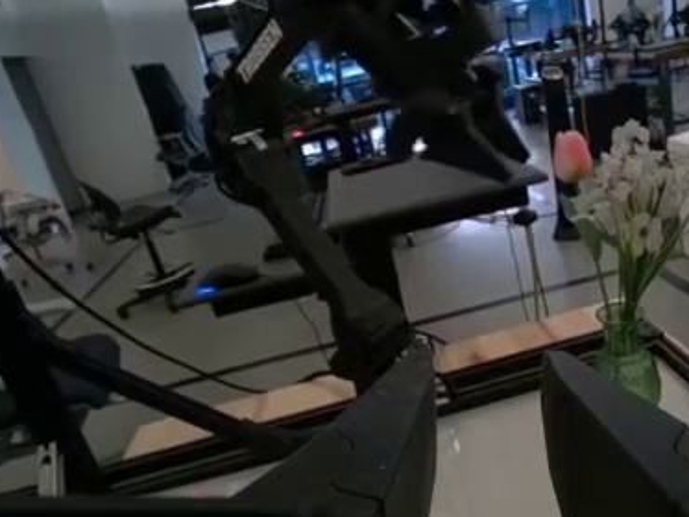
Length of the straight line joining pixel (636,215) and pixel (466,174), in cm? Around 82.3 cm.
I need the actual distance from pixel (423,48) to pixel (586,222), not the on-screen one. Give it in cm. Around 21.2 cm.
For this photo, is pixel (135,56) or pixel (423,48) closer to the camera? Pixel (423,48).
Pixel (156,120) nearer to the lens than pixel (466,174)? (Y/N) N.
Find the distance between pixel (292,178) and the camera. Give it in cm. Around 73.3 cm.
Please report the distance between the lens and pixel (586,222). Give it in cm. Around 52.7 cm.
